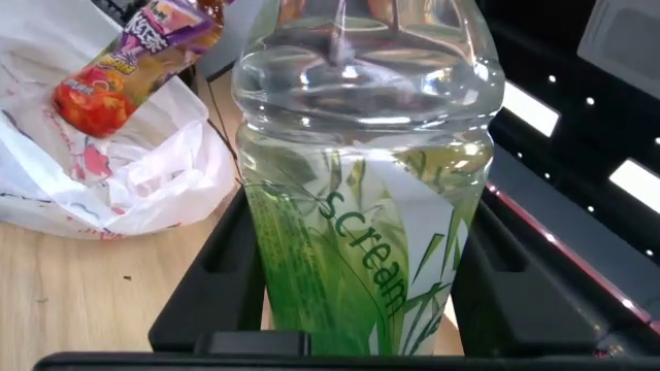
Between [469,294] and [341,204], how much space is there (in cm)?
4.4

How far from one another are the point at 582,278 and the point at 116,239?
2133mm

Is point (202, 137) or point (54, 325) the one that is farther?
point (202, 137)

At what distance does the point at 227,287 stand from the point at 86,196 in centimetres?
18.6

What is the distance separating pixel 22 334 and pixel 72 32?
0.342 metres

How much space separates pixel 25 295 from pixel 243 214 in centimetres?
17.8

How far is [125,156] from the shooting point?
371 millimetres

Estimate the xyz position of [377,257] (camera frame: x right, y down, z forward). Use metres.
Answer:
(0.011, 0.017, 0.077)

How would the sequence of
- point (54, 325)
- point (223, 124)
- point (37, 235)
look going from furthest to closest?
point (223, 124) → point (37, 235) → point (54, 325)

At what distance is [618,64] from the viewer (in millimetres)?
2292

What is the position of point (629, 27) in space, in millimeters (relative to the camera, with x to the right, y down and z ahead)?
(1879, -981, 2104)

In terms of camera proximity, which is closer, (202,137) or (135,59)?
(135,59)

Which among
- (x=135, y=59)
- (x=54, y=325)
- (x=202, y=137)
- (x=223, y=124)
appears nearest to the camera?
(x=54, y=325)

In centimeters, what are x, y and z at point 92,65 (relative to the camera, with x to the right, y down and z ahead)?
(-24.0, -12.1, 34.0)

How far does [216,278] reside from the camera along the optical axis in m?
0.079

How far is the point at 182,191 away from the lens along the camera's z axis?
0.878 ft

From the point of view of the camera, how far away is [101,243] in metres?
0.265

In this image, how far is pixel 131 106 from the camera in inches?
14.41

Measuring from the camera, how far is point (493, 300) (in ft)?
0.244

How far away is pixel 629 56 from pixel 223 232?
3.036 m

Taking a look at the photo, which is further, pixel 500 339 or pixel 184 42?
pixel 184 42

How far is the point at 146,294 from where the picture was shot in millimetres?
266

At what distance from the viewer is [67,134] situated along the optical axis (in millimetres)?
327
